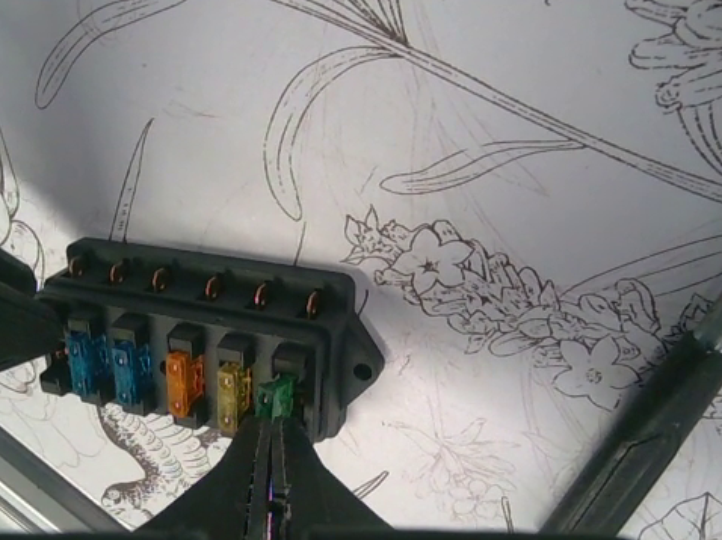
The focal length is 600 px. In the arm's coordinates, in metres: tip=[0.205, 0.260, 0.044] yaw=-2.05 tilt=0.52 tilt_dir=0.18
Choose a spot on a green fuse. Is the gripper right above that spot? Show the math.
Green fuse: at (277, 395)
Spot straight below the gripper: (308, 355)
Error right in the picture ≈ 0.003 m
Error up in the picture ≈ 0.006 m, after correcting for the viewing angle (in raw pixels, the point is below the landing spot)
Picture right, in the arm's axes = (cos(yaw), sin(yaw)) = (cos(-2.05), sin(-2.05)) = (-0.461, -0.887)
Picture up, in the arm's axes = (-sin(yaw), cos(yaw)) = (0.887, -0.461)
Move = error right × picture right + error up × picture up = 0.003 × (-0.461, -0.887) + 0.006 × (0.887, -0.461) = (0.004, -0.005) m
New position = tip + move = (0.205, 0.260) + (0.004, -0.005) = (0.209, 0.255) m
Distance to move = √(0.004² + (-0.005)²) = 0.006 m
Lined up (within 0.02 m)? 0.006 < 0.02, so yes
